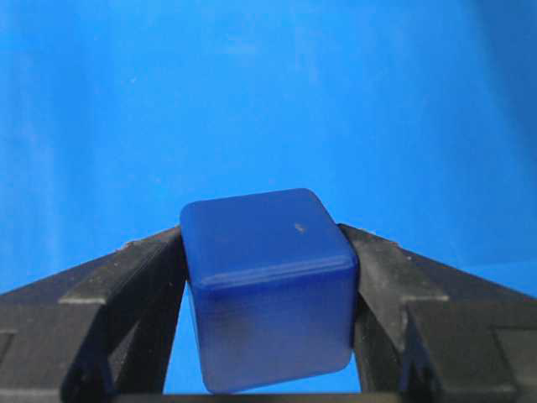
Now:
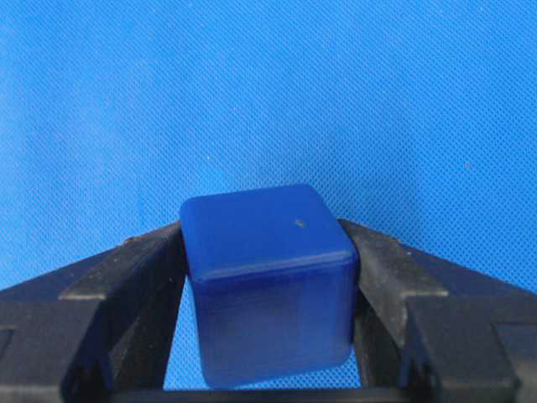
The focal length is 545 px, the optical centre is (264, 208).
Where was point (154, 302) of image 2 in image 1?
on the gripper
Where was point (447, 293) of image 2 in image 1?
on the gripper
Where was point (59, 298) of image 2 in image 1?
on the gripper
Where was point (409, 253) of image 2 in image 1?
on the gripper
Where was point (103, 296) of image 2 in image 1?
on the gripper
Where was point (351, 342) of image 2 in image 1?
moved
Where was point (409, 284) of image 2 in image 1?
on the gripper
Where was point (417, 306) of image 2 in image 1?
on the gripper
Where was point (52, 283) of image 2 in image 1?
on the gripper
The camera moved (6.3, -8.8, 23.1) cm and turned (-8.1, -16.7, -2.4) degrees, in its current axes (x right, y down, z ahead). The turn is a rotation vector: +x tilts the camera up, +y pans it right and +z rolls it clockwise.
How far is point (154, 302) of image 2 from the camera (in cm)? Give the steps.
Match in image 1: it moves with the camera, so can't triangulate
Estimated depth ≈ 12.9 cm
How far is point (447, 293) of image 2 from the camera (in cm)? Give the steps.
Match in image 1: it moves with the camera, so can't triangulate
Estimated depth ≈ 9.2 cm
